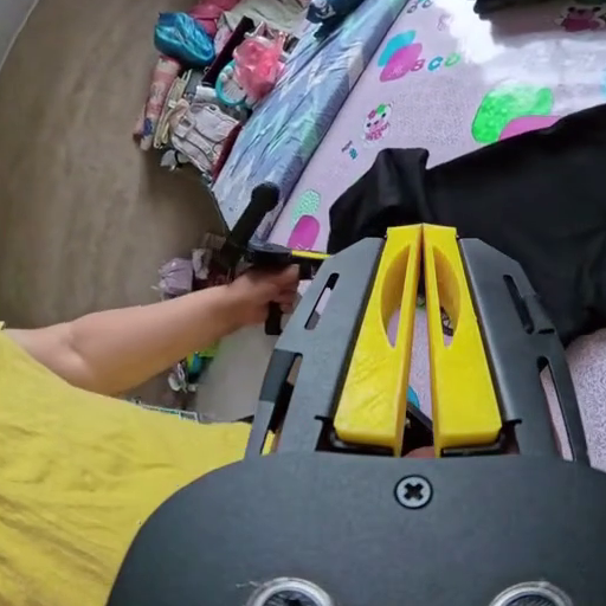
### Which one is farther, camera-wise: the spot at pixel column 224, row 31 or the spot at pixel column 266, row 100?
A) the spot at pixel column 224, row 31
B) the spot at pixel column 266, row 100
A

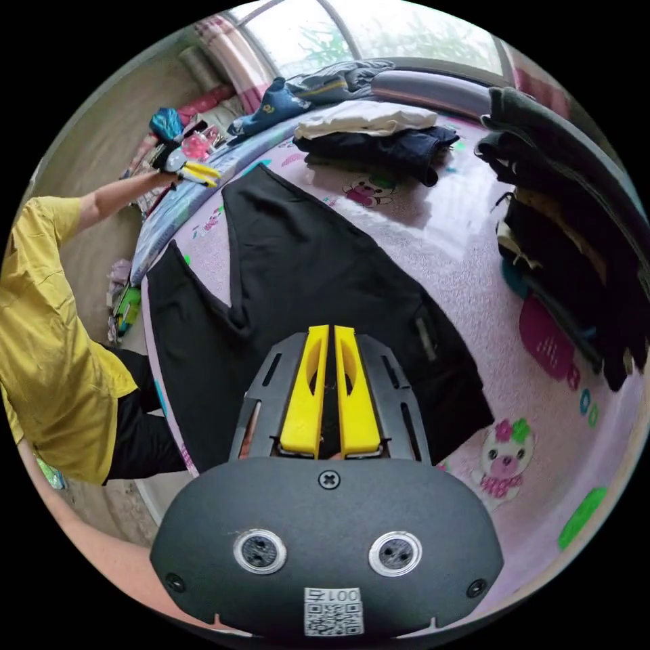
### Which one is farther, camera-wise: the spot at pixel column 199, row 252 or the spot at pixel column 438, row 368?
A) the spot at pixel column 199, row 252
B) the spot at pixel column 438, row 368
A

